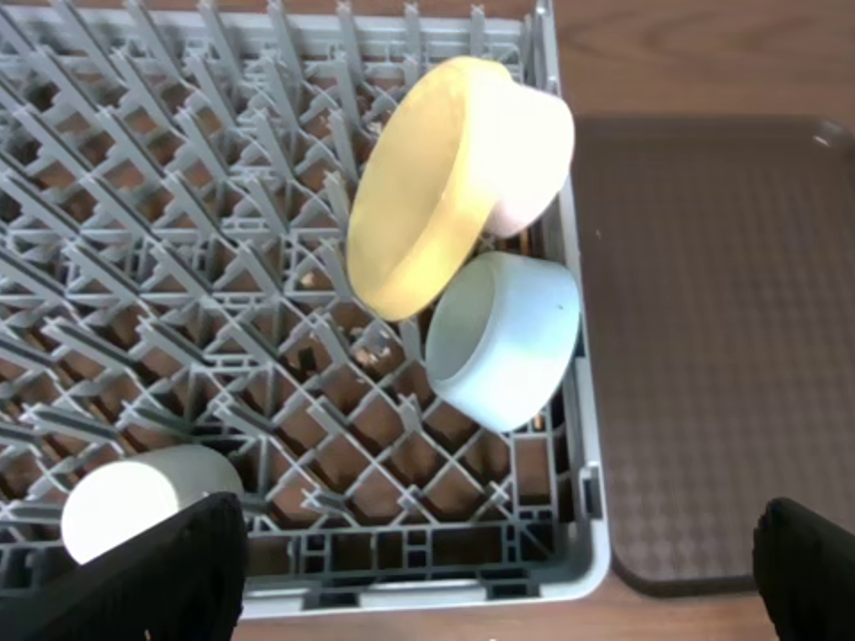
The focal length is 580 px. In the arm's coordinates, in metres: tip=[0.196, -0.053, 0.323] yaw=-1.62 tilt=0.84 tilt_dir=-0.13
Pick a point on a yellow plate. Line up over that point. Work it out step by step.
Yellow plate: at (424, 194)
Going straight down, the gripper lands at: (455, 545)
Error right in the image ~ -0.028 m
Error up in the image ~ 0.191 m
Image right, in the arm's axes = (cos(yaw), sin(yaw)) = (cos(-1.62), sin(-1.62)) = (-0.049, -0.999)
Image up, in the arm's axes = (-sin(yaw), cos(yaw)) = (0.999, -0.049)
Move = error right * image right + error up * image up = -0.028 * (-0.049, -0.999) + 0.191 * (0.999, -0.049) = (0.192, 0.019) m
Goal = tip + move = (0.196, -0.053) + (0.192, 0.019) = (0.388, -0.034) m
Distance to move = sqrt(0.192**2 + 0.019**2) = 0.193 m
Lined up to begin with (within 0.02 m)? 0.193 >= 0.02, so no
